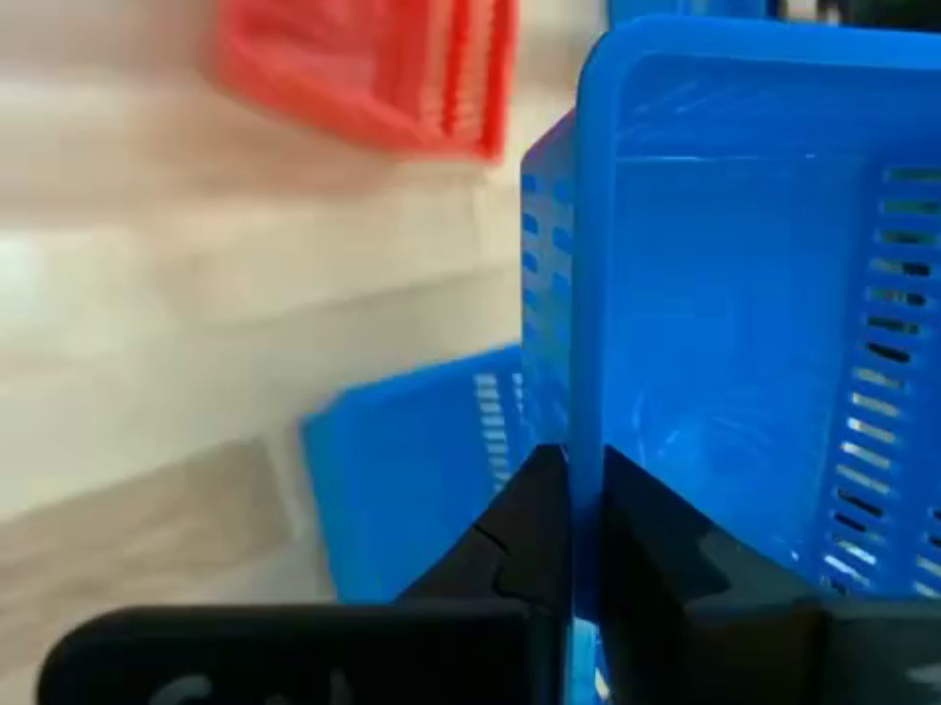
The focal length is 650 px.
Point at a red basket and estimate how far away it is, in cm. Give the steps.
Pixel: (388, 70)
Edges: (223, 79), (511, 79)
Apparent size = 511 - 223 = 288 px
Real size ≈ 12.1 cm
Depth = focal length · real size / apparent size = 650 · 12.1 / 288 = 27.3 cm
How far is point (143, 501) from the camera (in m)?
0.229
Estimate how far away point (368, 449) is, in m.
0.289
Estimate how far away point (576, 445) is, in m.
0.084
